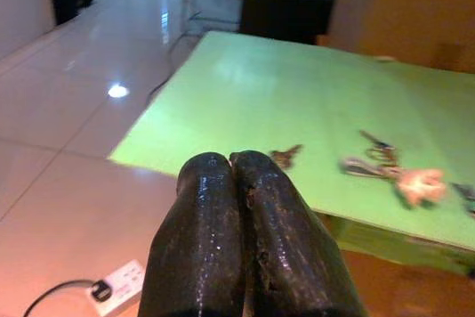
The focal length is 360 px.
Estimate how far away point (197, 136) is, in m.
0.401
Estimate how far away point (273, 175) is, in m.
0.076
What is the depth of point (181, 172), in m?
0.089
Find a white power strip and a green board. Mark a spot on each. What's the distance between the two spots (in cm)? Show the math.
White power strip: at (126, 280), depth ≈ 82.0 cm
Green board: at (265, 95), depth ≈ 50.0 cm
Offset across the image ≈ 47.3 cm
Depth offset = 82.0 − 50.0 = 32.0 cm
Straight-line distance = √(offset across the image² + depth offset²) = √(47.3² + 32.0²) = 57.1 cm
